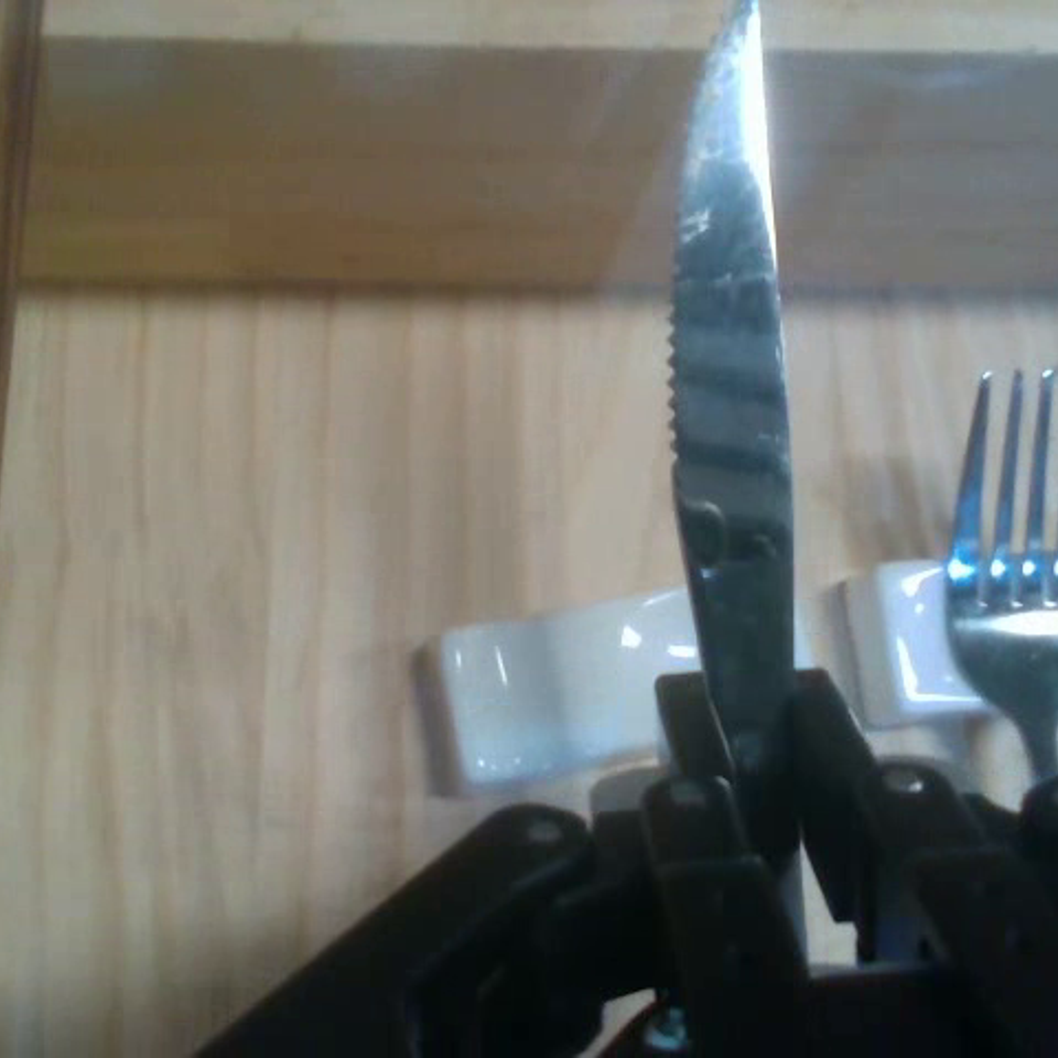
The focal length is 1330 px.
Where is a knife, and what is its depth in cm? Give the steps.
Position in the image: (728, 364)
Endpoints: (673, 431), (788, 427)
Span in pixels = √((788 − 673)² + (431 − 427)²) = 115 px
Actual span ≈ 1.4 cm
Depth = focal length × actual span ÷ span in pixels = 1330 × 1.4 ÷ 115 = 16.2 cm
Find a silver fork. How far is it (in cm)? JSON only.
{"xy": [1019, 633], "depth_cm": 26.9}
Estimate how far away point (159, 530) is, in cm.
28.6
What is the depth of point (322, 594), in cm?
28.4
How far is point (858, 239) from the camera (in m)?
0.29
